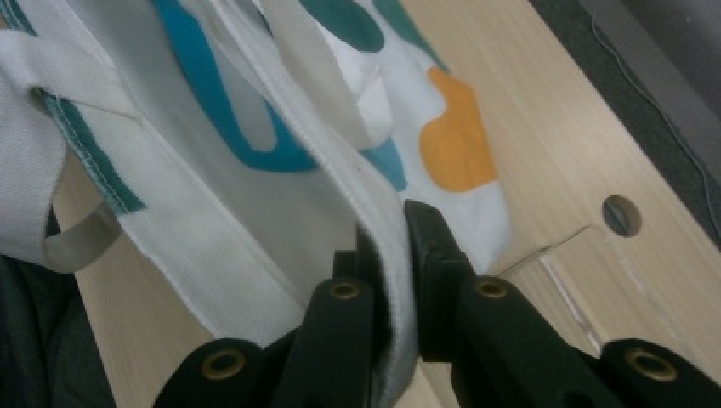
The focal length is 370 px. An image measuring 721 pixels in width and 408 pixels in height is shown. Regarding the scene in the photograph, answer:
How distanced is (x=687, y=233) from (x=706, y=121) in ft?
4.244

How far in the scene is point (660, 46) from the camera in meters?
1.401

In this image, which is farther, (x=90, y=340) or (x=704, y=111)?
(x=704, y=111)

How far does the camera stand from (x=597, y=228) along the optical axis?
399mm

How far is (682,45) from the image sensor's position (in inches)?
55.77

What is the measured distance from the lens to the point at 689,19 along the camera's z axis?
4.772 ft

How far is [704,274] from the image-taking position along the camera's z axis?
400mm

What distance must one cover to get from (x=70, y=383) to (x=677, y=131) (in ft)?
5.635

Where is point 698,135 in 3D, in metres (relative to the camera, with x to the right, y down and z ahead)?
(1.186, -0.241, 1.287)

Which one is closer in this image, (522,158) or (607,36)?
(522,158)

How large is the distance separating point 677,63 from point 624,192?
4.644ft

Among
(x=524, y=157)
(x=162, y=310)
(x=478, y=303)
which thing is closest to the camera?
(x=478, y=303)

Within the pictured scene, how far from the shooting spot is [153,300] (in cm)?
31.3

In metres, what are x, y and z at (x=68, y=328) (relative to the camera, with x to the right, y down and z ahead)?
(-0.288, 0.124, 0.364)

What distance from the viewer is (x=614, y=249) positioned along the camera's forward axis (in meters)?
0.394

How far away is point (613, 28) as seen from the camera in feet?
4.589

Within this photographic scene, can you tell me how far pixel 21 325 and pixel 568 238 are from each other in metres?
0.548
